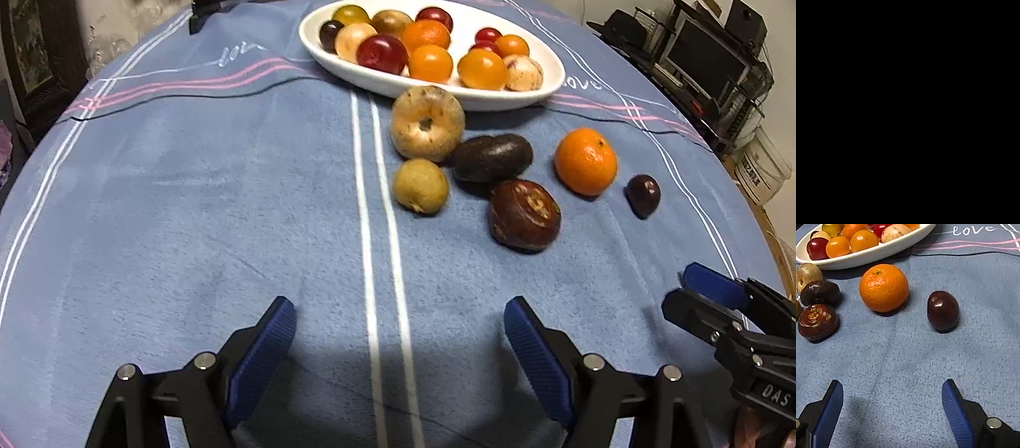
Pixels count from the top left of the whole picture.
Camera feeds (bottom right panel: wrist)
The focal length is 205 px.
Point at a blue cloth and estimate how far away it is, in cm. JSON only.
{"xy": [996, 314], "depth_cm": 15.8}
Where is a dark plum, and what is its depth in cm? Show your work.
Location: (942, 310)
Edges: (943, 290), (943, 333)
Apparent size = 333 − 290 = 43 px
Actual size ≈ 3.4 cm
Depth = focal length × actual size / apparent size = 205 × 3.4 / 43 = 16.2 cm
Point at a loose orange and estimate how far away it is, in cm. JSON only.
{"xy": [884, 288], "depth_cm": 17.1}
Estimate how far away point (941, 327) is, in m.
0.157
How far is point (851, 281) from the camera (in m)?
0.246
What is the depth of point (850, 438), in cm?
12.0
